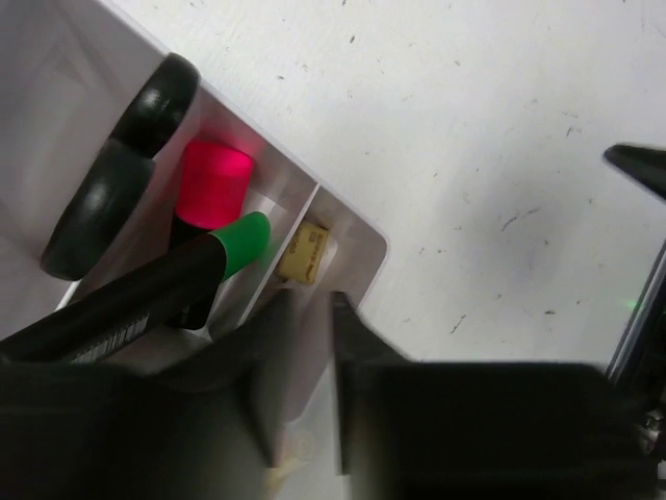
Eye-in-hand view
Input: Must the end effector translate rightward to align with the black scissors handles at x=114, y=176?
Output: no
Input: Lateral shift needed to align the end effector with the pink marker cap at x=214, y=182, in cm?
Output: It comes to 3.8 centimeters to the left.
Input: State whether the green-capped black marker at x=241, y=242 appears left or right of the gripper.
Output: Going by the photo, left.
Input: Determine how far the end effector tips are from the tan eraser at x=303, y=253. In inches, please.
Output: Roughly 3.2 inches.
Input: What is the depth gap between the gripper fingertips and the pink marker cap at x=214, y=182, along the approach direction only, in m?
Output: The pink marker cap at x=214, y=182: 0.041 meters.
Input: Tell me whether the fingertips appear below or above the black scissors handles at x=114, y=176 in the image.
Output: The fingertips appear below the black scissors handles at x=114, y=176 in the image.
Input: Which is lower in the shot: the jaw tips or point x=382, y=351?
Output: In the shot, point x=382, y=351 appears lower than the jaw tips.
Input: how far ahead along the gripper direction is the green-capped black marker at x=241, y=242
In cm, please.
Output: 2.1 centimeters more.
